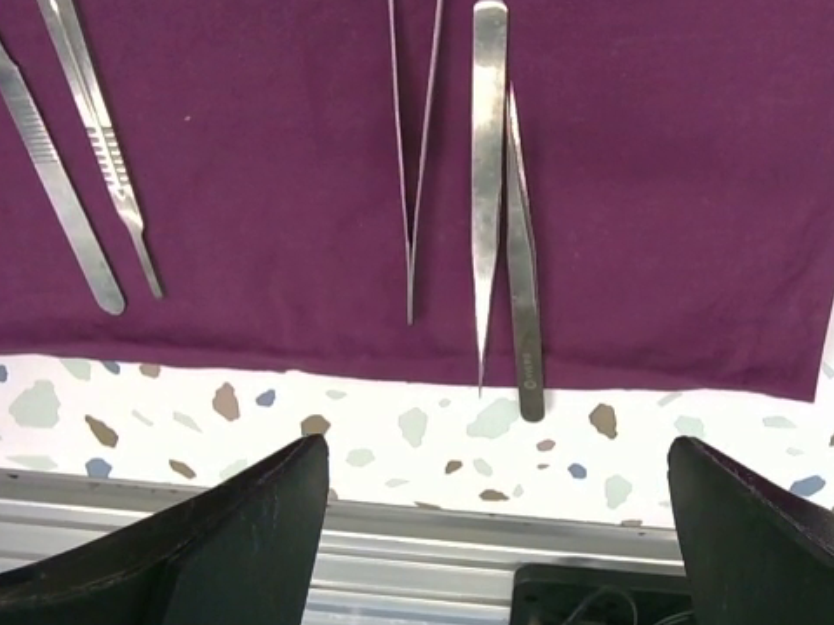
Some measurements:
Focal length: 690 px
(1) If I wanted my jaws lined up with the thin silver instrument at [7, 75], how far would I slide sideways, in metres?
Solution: With respect to the gripper tips, the lateral displacement of the thin silver instrument at [7, 75] is 0.160 metres to the left.
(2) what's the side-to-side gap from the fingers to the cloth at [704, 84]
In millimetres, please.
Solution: For the fingers to line up with the cloth at [704, 84], the hand should shift 63 millimetres to the right.
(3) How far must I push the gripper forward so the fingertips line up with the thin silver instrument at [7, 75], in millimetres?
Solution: The along-axis distance from the fingertips to the thin silver instrument at [7, 75] works out to 133 millimetres.
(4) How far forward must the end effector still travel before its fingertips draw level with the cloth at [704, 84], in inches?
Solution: The gripper's remaining advance to be level with the cloth at [704, 84] is 4.7 inches.
